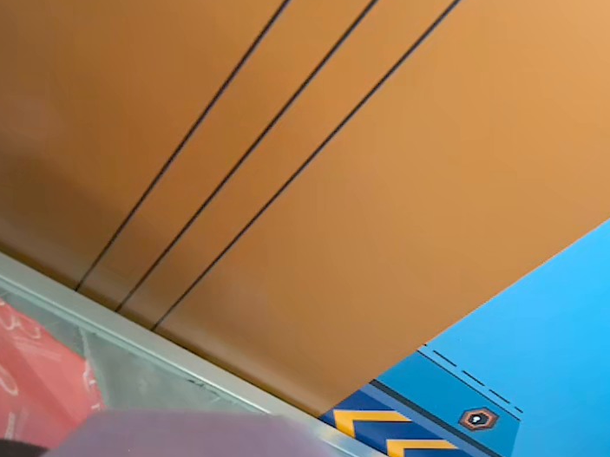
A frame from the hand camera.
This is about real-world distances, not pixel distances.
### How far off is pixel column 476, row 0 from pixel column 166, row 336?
Just about 40.9 cm.

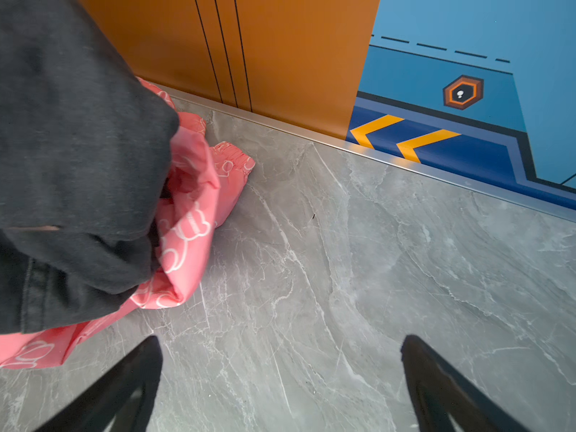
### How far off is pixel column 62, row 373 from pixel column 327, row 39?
Just about 51.7 cm.

